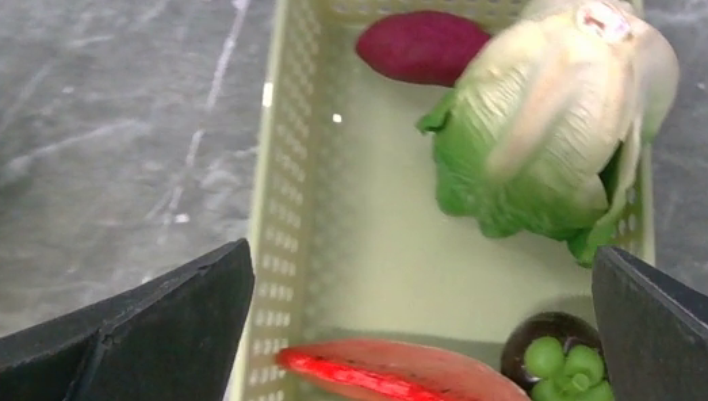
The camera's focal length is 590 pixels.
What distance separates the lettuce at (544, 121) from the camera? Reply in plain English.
Roughly 0.251 m from the viewpoint.

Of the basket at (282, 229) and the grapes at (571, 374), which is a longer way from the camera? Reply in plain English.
The basket is farther.

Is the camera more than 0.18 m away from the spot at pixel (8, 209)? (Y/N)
Y

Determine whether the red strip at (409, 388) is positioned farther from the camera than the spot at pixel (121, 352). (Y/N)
Y

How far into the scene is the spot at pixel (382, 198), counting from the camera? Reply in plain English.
Looks like 0.393 m.

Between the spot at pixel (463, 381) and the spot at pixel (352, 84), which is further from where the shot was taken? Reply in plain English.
The farther one is the spot at pixel (352, 84).

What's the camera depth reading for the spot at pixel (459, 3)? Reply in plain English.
0.382 m or so.

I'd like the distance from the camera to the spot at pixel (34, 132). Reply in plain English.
0.439 m.

